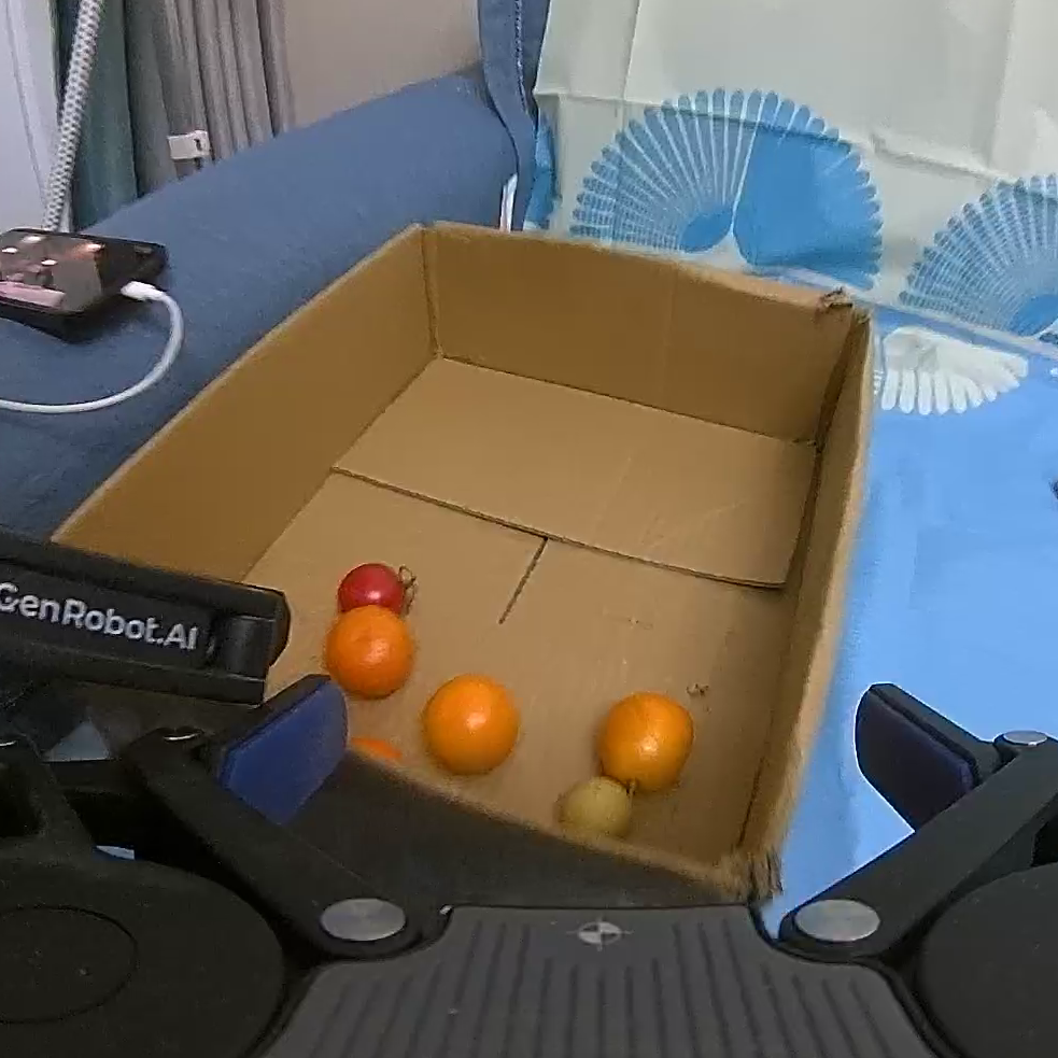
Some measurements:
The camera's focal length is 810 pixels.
**Jaw opening for the orange @ [642, 741]? Roughly is fine.**
About 0.04 m.

**From the camera's point of view, which is nearer: the orange @ [642, 741] or the red fruit @ [372, 584]?**
The orange.

**Along the viewing direction, how far away is the box? Roughly is fine.**
About 0.47 m.

